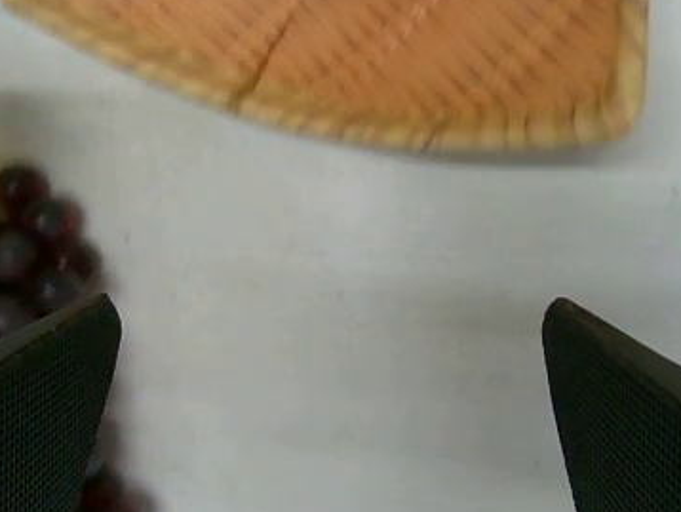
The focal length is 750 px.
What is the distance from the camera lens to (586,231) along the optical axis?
0.27 metres

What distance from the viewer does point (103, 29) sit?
27.6 centimetres

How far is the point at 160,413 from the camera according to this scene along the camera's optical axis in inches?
13.59

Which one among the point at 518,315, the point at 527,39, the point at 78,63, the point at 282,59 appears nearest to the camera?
the point at 527,39

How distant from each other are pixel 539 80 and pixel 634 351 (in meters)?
0.14

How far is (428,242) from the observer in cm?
29.1

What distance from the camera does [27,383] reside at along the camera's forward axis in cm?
11.1

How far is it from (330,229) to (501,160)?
7.3 cm

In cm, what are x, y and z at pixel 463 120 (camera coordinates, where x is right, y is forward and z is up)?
(3.9, 23.2, 4.2)

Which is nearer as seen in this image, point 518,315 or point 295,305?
point 518,315

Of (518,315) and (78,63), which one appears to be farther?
(78,63)

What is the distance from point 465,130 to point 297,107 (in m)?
0.06

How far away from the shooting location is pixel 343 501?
13.03 inches

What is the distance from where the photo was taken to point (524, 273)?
0.28 metres

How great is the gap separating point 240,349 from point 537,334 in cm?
12.6

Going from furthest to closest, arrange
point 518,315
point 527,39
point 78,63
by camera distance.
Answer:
point 78,63, point 518,315, point 527,39

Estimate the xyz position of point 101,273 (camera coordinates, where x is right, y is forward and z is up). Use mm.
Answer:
(-106, 335, -7)

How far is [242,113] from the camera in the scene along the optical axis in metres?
0.26

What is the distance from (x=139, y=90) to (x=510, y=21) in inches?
6.05

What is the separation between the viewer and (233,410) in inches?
13.16

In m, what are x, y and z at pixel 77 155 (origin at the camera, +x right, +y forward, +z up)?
(-0.114, 0.323, 0.044)

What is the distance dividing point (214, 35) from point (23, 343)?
18.3cm

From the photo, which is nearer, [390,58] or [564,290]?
[390,58]
